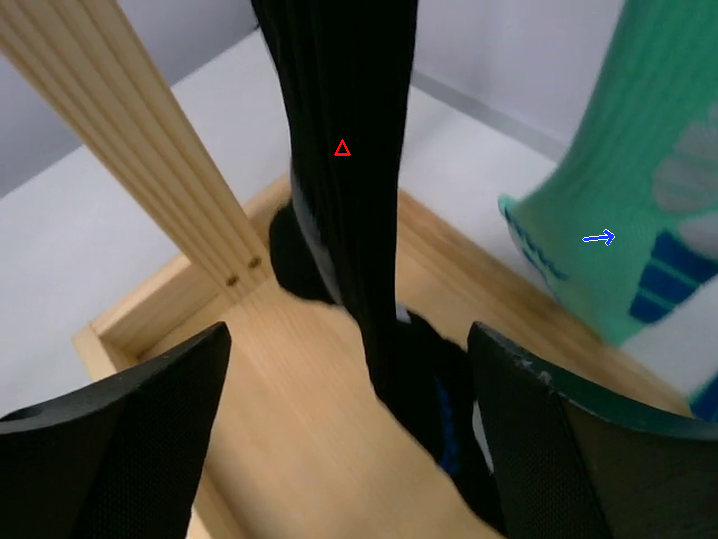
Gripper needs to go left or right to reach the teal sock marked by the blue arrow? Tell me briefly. Right, that's it.
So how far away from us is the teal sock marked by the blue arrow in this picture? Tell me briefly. The depth is 16.8 cm.
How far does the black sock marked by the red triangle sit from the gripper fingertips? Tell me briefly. The gap is 8.3 cm.
